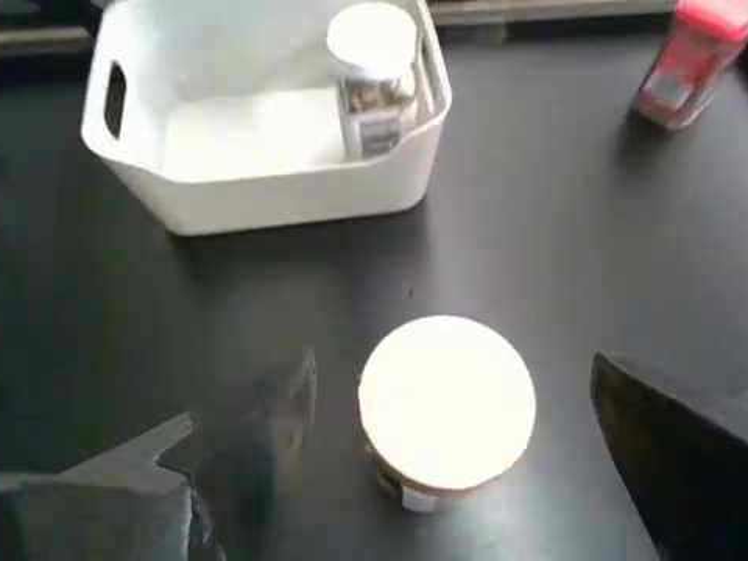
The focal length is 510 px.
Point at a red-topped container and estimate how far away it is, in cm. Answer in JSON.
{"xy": [716, 24], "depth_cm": 33.6}
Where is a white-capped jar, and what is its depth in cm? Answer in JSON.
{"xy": [373, 38], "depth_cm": 27.4}
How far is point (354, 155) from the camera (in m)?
0.31
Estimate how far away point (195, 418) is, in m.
0.07
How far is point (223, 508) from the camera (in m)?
0.07
